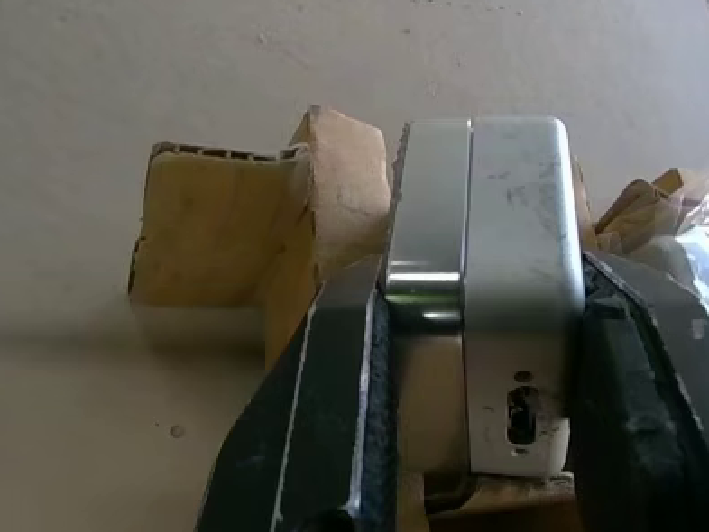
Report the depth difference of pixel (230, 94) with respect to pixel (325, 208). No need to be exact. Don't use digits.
Two inches
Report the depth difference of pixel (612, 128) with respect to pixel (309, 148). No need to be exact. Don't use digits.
Three inches
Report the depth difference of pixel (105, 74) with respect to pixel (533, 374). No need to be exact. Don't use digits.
Three inches
